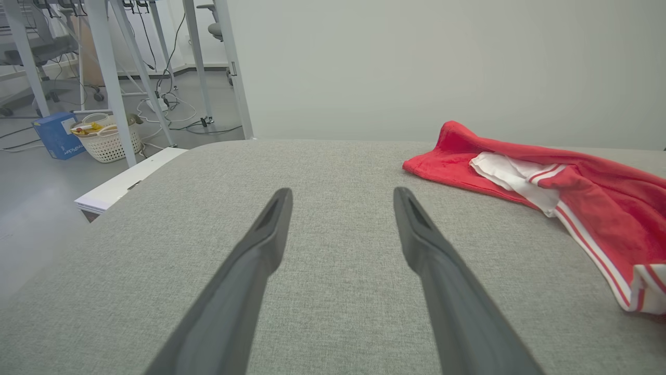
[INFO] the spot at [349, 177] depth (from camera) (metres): 0.346
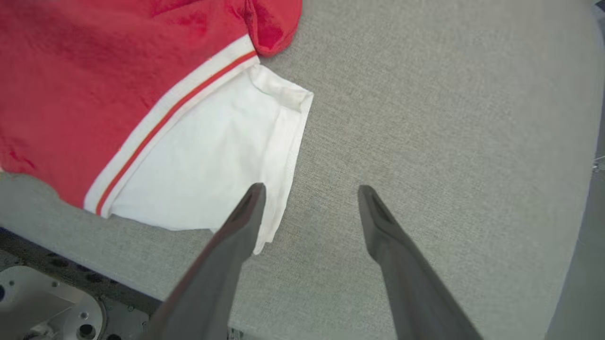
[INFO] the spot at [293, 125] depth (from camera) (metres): 0.167
